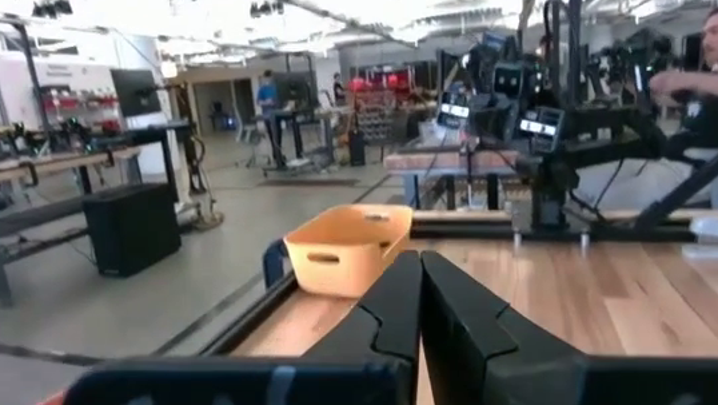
What distance separates the point at (120, 18) from the camera?
[A] 26.0 feet [B] 42.0 feet [C] 16.2 feet
Answer: C
what is distance of the point at (315, 146) to the camera
[A] 19.2 feet [B] 41.1 feet
Answer: A
Compute the depth of the point at (256, 103) in camera coordinates.
[A] 33.0 feet [B] 18.2 feet
Answer: B
